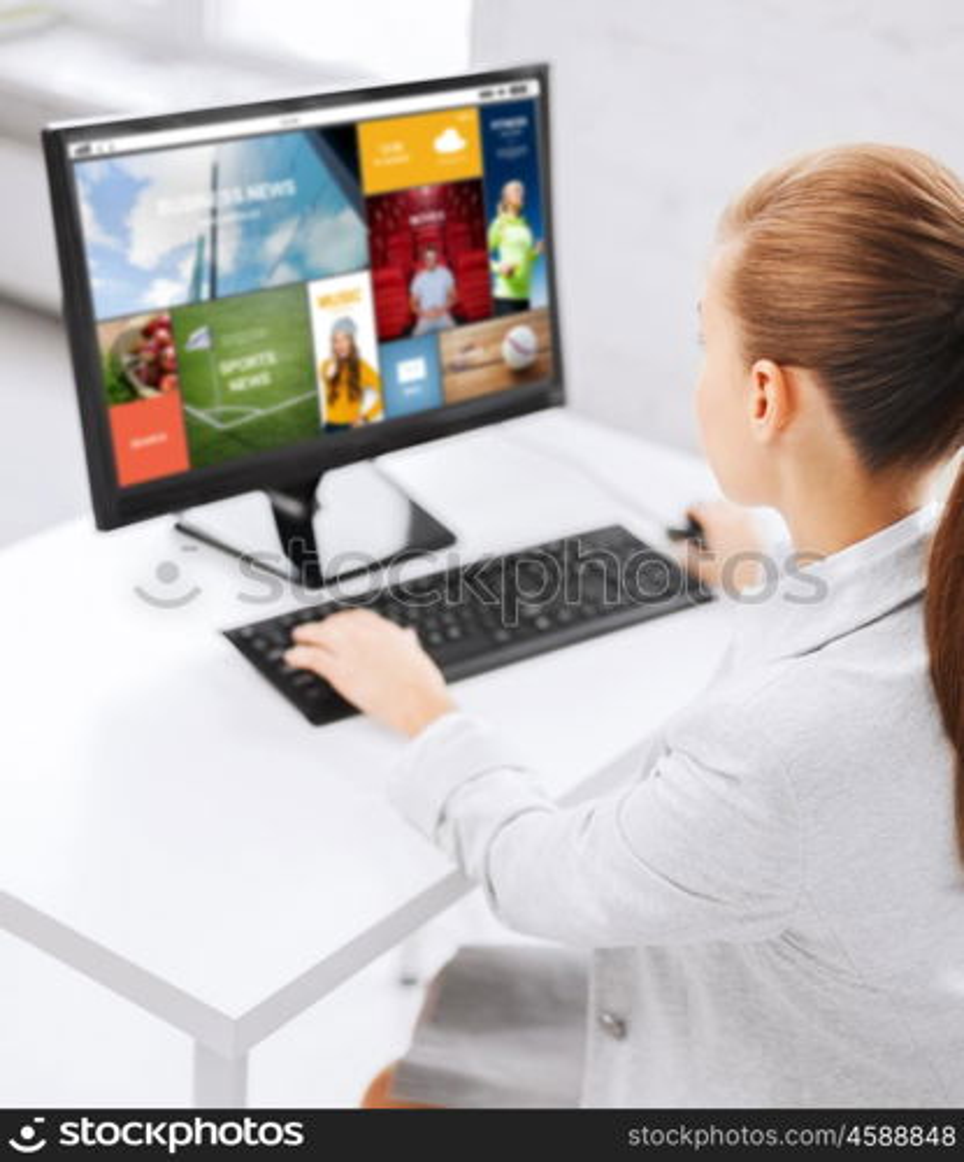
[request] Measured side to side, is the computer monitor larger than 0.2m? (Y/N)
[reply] Y
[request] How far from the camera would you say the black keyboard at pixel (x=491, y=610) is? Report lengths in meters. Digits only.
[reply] 2.34
